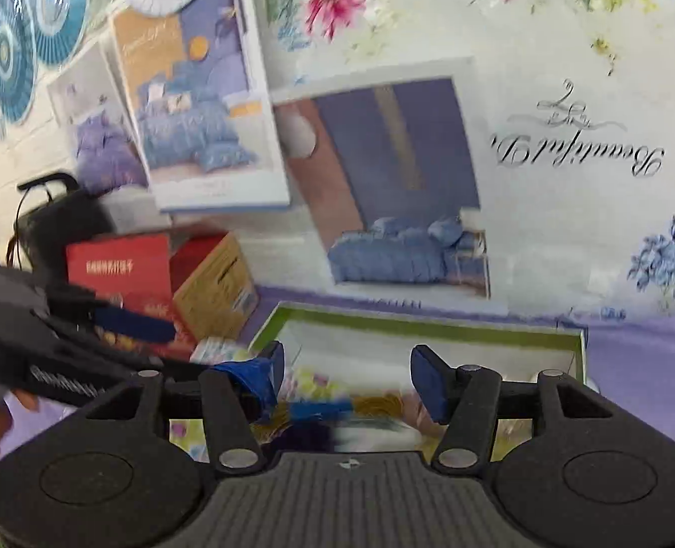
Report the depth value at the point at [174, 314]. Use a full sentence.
The depth at the point at [174, 314] is 361 millimetres.
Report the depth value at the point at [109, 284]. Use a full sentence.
The depth at the point at [109, 284] is 387 millimetres.
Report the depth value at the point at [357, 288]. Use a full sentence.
The depth at the point at [357, 288] is 423 millimetres.
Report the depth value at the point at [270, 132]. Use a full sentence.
The depth at the point at [270, 132] is 313 millimetres.
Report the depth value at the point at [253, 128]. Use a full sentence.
The depth at the point at [253, 128] is 318 millimetres.
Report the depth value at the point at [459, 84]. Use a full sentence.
The depth at the point at [459, 84] is 210 millimetres.
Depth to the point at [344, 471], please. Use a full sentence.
Measured from the camera, the point at [344, 471] is 56 millimetres away.
